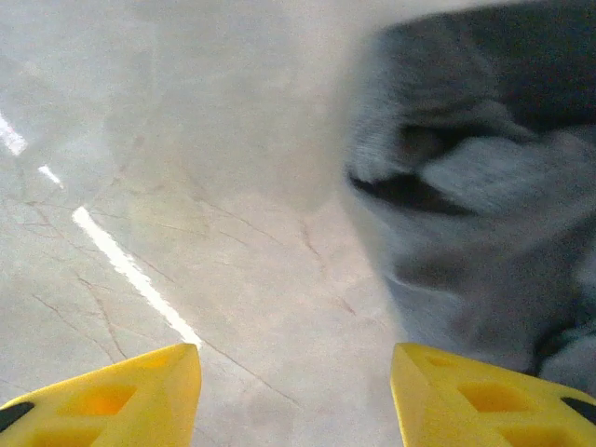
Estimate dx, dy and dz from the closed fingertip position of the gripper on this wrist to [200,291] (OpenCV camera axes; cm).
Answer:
(-3.2, -1.3, 3.1)

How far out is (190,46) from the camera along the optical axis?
0.088 m

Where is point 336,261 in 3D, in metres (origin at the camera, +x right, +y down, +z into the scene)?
(0.016, 0.013, 0.130)

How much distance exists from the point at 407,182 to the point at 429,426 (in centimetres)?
5.9

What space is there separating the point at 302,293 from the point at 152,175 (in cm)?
6.6

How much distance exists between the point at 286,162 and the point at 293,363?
0.289 feet

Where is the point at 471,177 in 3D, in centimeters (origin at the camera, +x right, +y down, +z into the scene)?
(4.6, -1.2, 9.4)

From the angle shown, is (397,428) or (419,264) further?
(397,428)

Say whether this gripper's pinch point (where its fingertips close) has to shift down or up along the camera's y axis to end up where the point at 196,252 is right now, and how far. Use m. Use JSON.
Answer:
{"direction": "up", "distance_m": 0.026}

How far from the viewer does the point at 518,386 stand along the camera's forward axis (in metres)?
0.067

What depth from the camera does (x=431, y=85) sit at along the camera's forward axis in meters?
0.094

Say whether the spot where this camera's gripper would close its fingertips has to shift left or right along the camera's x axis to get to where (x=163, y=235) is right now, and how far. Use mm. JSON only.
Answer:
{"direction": "left", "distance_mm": 40}

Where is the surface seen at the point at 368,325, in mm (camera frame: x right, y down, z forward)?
(31, 41, 150)

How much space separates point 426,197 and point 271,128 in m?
0.047

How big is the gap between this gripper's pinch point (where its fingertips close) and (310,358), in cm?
6.4

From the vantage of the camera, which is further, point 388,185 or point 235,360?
point 235,360

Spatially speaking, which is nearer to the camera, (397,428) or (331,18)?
(331,18)

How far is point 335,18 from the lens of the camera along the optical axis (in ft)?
0.300

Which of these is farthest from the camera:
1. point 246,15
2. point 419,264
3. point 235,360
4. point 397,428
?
point 397,428

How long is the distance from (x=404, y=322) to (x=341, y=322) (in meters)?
0.026

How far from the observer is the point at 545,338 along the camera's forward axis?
0.495 ft

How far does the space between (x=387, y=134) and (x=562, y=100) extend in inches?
2.48

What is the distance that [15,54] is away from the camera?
81 mm

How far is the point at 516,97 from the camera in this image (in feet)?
0.350

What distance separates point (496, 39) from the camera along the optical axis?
0.329 feet

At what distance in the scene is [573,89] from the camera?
0.111 metres

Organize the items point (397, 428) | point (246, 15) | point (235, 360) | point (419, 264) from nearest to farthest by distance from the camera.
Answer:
point (246, 15)
point (419, 264)
point (235, 360)
point (397, 428)
